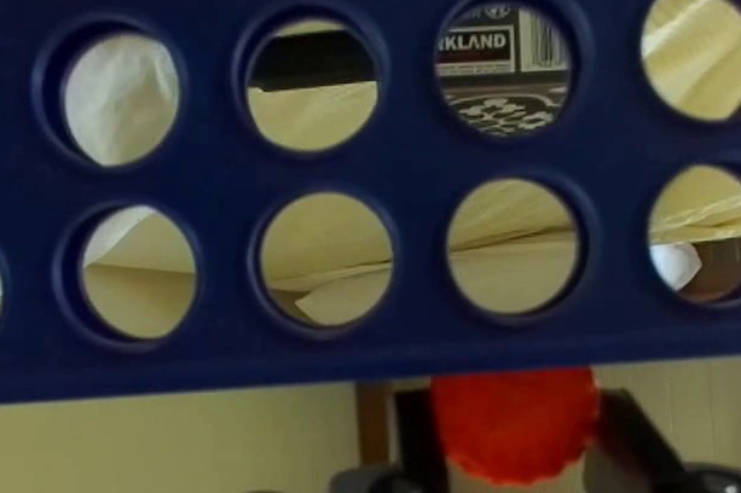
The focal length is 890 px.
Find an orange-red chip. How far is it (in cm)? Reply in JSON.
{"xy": [511, 416], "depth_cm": 16.1}
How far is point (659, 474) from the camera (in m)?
0.134
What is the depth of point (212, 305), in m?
0.165
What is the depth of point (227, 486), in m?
1.889
